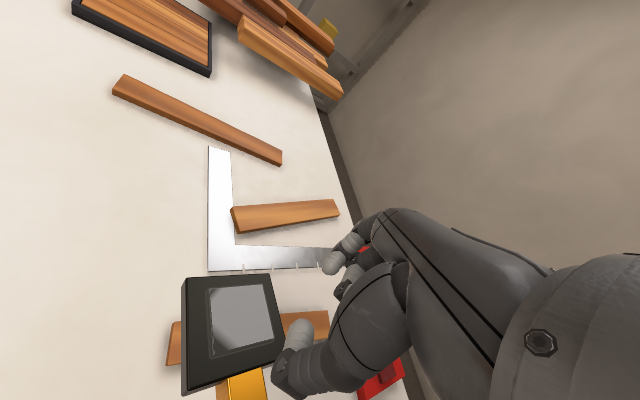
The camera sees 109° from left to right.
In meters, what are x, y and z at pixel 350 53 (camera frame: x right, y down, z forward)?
(0.340, -1.633, 2.570)

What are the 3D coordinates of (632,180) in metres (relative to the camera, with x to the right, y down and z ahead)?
(1.438, -0.090, 1.061)

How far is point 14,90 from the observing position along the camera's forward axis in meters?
0.34

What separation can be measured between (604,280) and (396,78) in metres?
2.50

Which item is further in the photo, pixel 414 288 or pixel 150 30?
pixel 150 30

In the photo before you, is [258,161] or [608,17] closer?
[258,161]

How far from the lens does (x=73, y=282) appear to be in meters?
0.28

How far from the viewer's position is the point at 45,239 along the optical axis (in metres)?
0.28

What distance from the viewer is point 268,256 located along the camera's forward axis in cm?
46.7

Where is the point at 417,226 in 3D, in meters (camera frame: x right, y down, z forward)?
(0.036, 0.010, 0.085)

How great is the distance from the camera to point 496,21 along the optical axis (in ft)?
5.23

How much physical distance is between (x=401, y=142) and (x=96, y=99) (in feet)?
6.47

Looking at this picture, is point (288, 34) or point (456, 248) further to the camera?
point (288, 34)

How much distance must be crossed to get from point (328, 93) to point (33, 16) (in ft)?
2.45

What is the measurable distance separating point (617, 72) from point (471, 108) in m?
0.63

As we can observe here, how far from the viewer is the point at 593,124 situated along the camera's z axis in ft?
3.87

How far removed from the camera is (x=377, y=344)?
0.229 ft

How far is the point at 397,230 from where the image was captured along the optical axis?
91 mm

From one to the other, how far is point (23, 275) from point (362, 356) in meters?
0.40

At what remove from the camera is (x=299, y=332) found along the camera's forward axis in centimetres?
11.0

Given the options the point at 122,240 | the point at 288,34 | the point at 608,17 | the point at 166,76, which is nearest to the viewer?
the point at 122,240

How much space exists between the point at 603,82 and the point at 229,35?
5.913 ft

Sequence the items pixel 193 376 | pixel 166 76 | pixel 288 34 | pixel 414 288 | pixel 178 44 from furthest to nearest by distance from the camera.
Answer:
pixel 288 34 → pixel 178 44 → pixel 166 76 → pixel 193 376 → pixel 414 288
